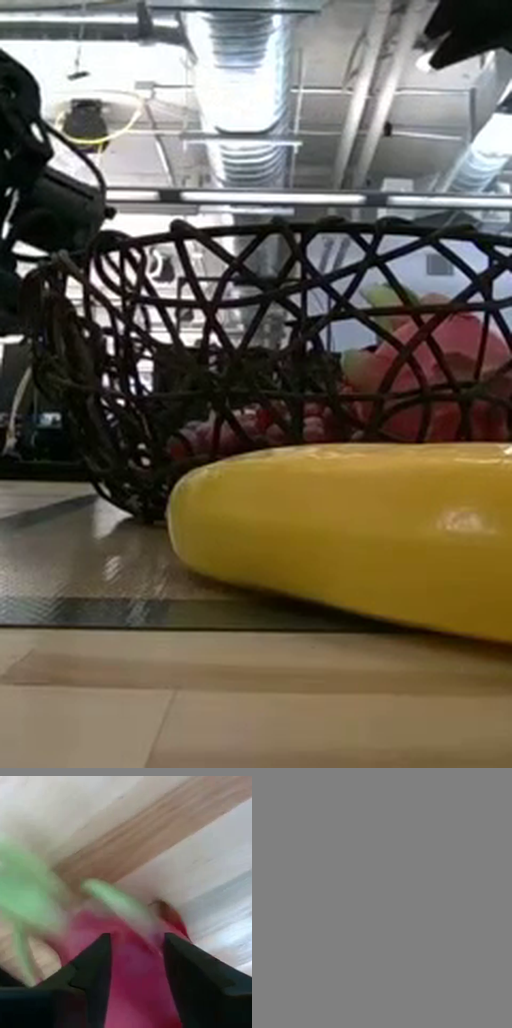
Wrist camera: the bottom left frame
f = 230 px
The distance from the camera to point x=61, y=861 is six inches.
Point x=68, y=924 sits seven inches from the camera.
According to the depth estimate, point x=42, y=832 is six inches from the camera.
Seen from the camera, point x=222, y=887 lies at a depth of seven inches.
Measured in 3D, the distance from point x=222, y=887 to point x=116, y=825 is three inches.
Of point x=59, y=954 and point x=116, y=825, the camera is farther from point x=59, y=954.
